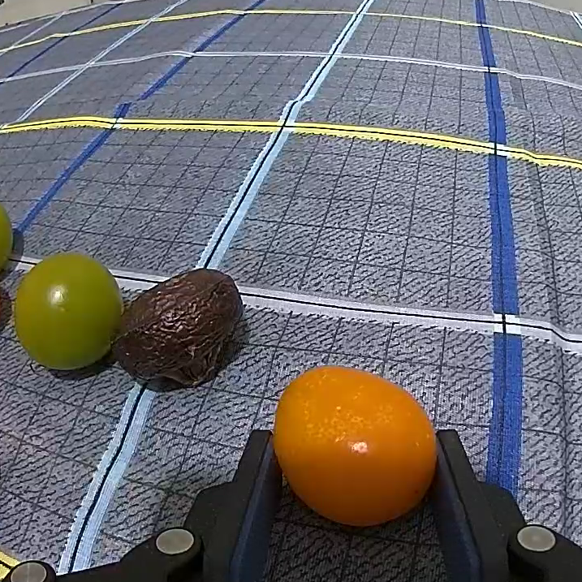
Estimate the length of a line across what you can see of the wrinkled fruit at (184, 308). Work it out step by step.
Actual size ≈ 3.3 cm
Edges: (155, 377), (201, 269)
Size in pixels = √((201 - 155)² + (377 - 269)²) = 117 px
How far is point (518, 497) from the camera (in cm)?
11.9
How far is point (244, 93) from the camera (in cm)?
26.6
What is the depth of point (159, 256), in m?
0.180
